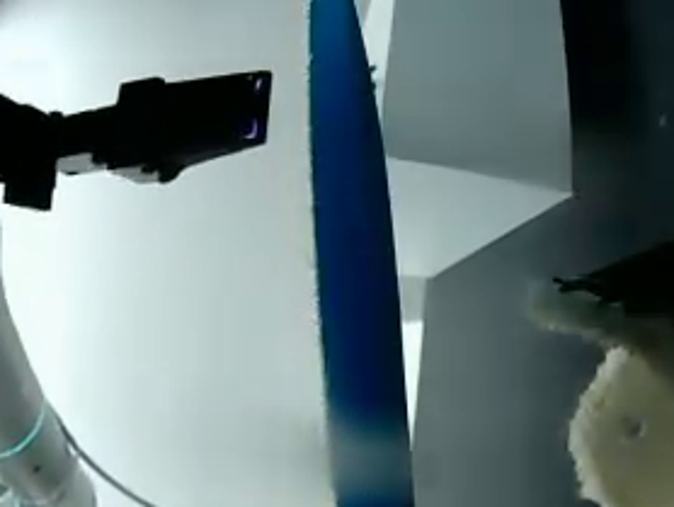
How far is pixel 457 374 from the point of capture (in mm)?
534

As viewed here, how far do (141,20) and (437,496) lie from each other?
1816 mm

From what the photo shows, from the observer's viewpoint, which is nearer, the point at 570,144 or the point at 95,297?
the point at 570,144

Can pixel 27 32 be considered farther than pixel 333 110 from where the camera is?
Yes

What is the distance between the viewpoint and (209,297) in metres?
1.515

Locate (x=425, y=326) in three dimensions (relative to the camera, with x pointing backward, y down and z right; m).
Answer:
(-0.686, 0.098, 0.120)

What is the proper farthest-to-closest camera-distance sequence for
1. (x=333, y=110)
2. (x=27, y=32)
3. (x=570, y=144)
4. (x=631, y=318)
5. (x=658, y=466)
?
(x=27, y=32), (x=570, y=144), (x=658, y=466), (x=333, y=110), (x=631, y=318)

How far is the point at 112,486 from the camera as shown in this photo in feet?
4.581

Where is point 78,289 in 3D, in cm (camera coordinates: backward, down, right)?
(-151.8, 7.7, -83.9)

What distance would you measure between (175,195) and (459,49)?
1.346m

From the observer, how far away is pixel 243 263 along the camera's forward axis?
5.029ft

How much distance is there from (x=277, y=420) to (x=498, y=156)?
4.247ft

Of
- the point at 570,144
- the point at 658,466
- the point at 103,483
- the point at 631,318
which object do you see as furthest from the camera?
the point at 103,483

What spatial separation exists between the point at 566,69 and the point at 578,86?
27 mm

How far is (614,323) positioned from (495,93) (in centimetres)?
31.6

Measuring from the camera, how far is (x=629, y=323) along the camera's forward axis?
63 mm

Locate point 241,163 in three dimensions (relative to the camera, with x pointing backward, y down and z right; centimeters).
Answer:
(-157.6, -28.7, -29.9)

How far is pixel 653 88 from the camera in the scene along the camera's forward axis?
24.8 cm

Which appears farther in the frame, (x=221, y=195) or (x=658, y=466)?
(x=221, y=195)

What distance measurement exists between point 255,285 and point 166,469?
24.89 inches

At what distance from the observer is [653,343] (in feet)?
0.199

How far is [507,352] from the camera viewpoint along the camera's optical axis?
0.409 meters

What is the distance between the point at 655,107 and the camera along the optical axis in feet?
0.804
